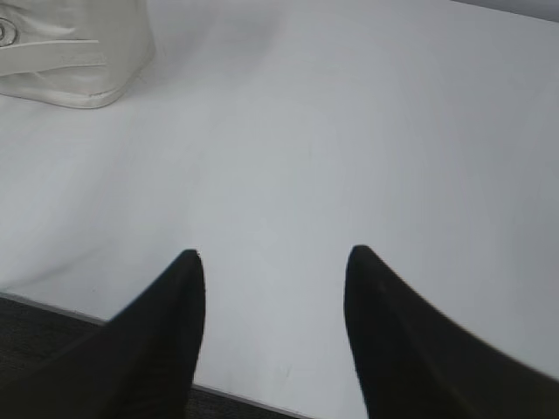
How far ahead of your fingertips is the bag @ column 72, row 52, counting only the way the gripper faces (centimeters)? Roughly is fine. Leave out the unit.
31
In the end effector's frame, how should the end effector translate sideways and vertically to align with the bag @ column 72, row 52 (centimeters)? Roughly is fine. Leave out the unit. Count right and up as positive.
[-18, 3]
